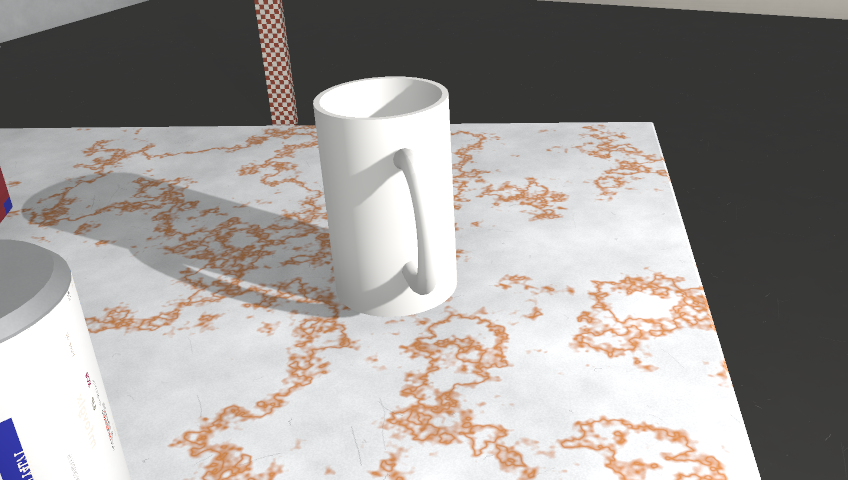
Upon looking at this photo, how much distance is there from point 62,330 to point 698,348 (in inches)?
10.82

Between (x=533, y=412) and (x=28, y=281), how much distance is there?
205 mm

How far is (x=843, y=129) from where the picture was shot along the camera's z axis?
227.3 cm

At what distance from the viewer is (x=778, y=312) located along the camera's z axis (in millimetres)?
1524

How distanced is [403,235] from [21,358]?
0.20 meters

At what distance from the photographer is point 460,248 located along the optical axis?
0.50 metres

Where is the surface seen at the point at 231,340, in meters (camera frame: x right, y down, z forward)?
(-0.096, 0.050, 0.425)

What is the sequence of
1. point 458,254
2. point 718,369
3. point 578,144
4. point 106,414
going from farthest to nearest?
point 578,144, point 458,254, point 718,369, point 106,414

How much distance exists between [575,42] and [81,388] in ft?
10.16

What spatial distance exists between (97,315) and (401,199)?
0.18m

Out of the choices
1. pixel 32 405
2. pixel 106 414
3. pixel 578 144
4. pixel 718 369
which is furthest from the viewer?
pixel 578 144

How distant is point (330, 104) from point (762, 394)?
1107 millimetres

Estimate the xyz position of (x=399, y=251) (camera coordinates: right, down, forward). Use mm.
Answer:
(-12, 6, 419)

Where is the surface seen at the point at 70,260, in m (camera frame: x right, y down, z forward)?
(-0.212, 0.012, 0.512)

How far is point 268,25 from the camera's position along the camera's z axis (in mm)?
2410

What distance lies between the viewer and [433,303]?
44.0cm

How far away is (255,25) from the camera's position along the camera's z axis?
374.2 cm

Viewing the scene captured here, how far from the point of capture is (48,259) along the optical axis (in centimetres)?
27.4

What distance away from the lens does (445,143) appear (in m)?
0.41

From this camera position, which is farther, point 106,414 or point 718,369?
point 718,369

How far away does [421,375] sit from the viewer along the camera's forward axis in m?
0.39

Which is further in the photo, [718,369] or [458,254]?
[458,254]

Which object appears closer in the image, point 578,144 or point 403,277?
point 403,277
